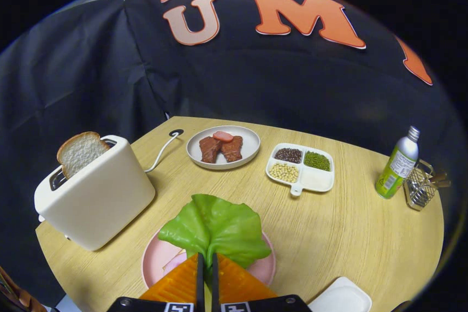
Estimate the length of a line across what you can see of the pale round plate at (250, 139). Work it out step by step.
Actual span ≈ 21.3 cm
Opposite edges: (187, 152), (260, 142)
Apparent span = sqrt((260 - 187)^2 + (152 - 142)^2) = 74 px
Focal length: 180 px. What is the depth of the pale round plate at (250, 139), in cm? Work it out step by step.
Depth = focal length * actual span / apparent span = 180 * 21.3 / 74 = 51.8 cm
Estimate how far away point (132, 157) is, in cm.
31.1
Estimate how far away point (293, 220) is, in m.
0.300
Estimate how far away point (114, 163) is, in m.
0.276
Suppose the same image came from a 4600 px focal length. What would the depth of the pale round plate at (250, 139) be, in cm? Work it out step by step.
Depth = focal length * actual span / apparent span = 4600 * 21.3 / 74 = 1324.1 cm
